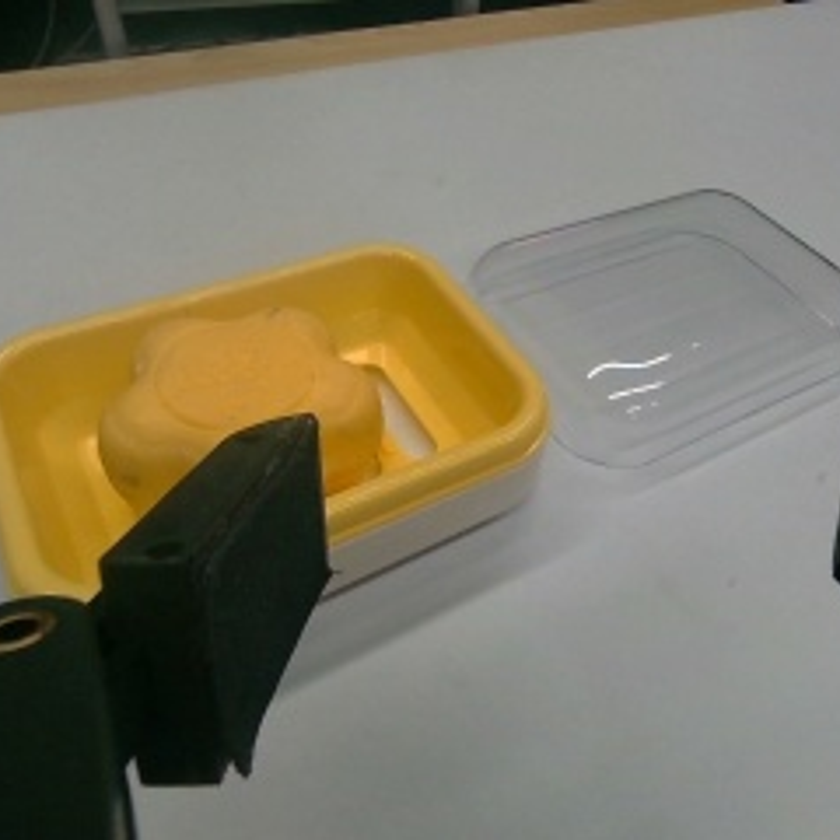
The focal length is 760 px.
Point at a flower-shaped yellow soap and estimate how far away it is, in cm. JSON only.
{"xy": [225, 376], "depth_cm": 17.8}
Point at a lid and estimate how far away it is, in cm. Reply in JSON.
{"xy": [680, 316], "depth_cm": 28.6}
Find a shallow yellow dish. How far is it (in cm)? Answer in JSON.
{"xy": [411, 330], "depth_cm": 24.1}
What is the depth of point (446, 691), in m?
0.18
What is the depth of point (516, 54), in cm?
43.9
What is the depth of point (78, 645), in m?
0.06
